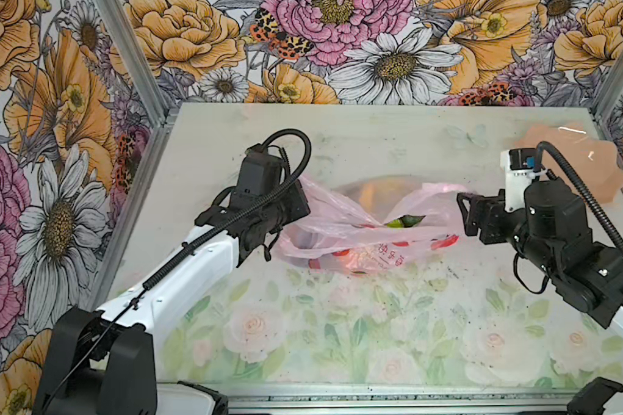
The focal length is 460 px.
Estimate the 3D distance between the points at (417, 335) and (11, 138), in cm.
77.2
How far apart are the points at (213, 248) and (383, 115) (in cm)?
75.0
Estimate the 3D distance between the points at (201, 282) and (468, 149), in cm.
79.2
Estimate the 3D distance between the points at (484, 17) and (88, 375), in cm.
98.4
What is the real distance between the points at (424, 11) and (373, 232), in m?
0.53
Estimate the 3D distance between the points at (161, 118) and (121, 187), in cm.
24.4
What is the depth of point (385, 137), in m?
1.19
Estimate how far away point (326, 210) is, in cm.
85.7
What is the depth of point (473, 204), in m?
0.68
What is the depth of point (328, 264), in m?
0.90
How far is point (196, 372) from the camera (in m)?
0.82
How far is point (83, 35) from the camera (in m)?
0.94
